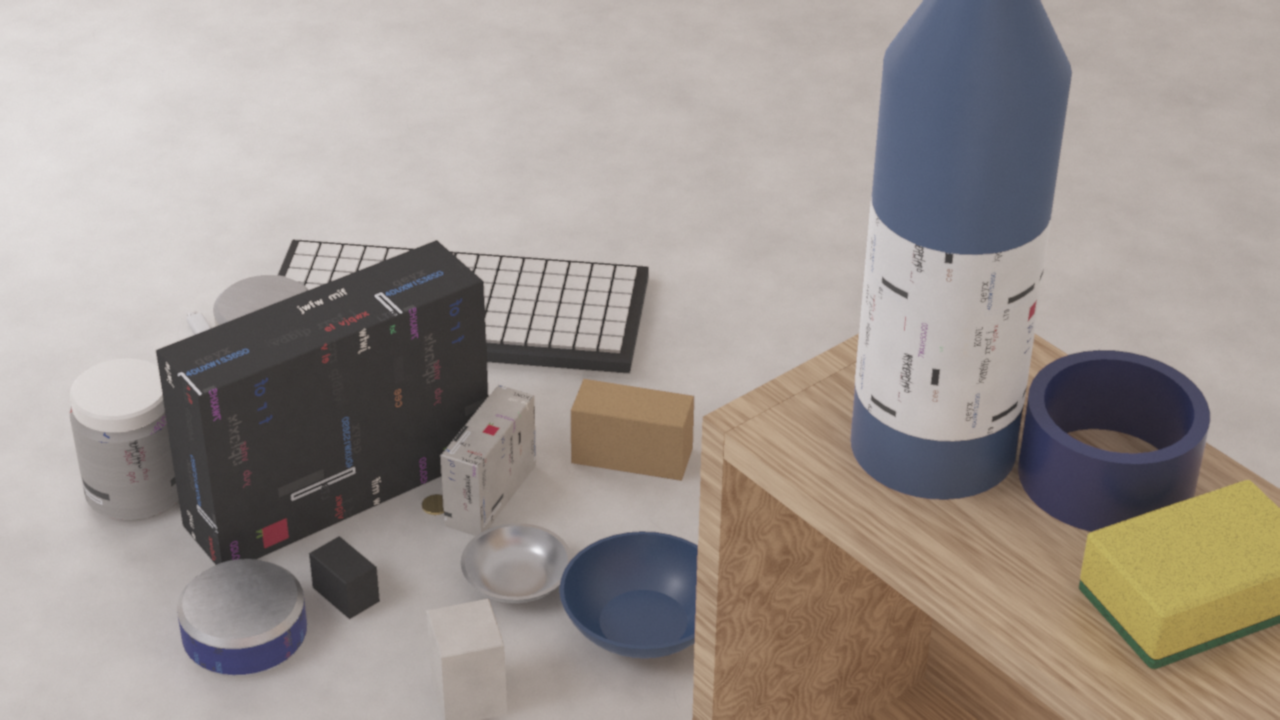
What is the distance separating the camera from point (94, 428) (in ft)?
5.219

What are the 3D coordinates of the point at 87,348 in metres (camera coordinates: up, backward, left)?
(0.009, -1.803, 0.438)

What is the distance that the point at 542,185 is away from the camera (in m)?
1.991

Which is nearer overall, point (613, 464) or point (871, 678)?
point (871, 678)

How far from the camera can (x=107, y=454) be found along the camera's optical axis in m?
1.599

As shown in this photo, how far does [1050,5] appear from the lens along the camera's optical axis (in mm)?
2251

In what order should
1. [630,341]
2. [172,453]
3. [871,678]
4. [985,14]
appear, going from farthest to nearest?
[630,341] → [172,453] → [871,678] → [985,14]

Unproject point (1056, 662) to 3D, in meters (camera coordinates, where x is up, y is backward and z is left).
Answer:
(-0.144, -1.083, -0.198)

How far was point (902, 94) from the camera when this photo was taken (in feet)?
3.434

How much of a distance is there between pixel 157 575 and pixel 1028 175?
2.586 ft

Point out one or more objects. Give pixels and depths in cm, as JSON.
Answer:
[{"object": "coin", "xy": [433, 504], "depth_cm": 165.8}, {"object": "bowl", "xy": [634, 593], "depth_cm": 158.4}]

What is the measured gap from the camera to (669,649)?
1506mm

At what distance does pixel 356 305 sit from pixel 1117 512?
24.75 inches

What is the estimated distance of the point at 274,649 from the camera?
1.515 m

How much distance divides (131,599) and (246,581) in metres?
0.094

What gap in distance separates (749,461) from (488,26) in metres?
1.091

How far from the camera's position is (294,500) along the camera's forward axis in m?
1.605

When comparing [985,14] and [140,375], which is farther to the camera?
[140,375]
